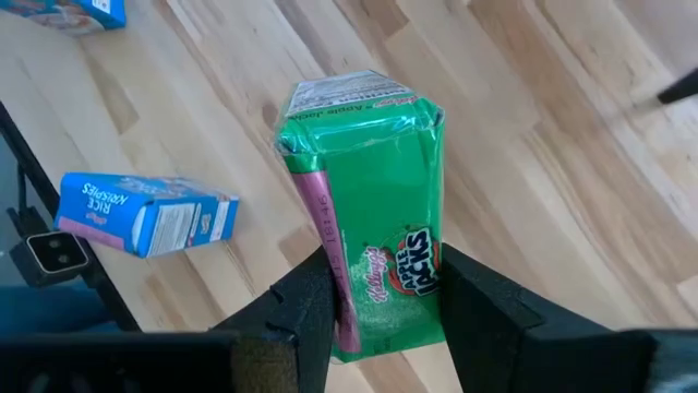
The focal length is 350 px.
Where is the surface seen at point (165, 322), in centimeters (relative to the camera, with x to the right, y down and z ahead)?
(-20.2, 13.2, 37.1)

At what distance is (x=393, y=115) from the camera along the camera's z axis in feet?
0.270

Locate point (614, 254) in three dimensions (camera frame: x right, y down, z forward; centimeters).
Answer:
(21.4, 4.8, 29.0)

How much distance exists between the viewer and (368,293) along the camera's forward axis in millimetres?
95

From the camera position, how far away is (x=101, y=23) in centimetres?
35.5

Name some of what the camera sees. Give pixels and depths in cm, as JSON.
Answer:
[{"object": "green cereal box", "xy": [365, 251], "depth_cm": 9.1}]

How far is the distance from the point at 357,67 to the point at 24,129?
1.259 ft

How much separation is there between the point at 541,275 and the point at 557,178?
0.275 ft

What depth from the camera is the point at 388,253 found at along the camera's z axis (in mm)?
92

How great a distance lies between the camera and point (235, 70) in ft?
1.134

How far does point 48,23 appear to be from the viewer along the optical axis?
0.348 meters

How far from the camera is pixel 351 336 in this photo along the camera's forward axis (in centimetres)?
10.0

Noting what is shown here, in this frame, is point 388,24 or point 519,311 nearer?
point 519,311

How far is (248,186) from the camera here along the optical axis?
0.347m

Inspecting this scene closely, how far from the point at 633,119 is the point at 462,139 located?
13.4 cm

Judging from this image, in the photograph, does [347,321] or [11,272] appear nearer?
[347,321]

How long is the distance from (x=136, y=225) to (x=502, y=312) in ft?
0.772

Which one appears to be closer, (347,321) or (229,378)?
(229,378)
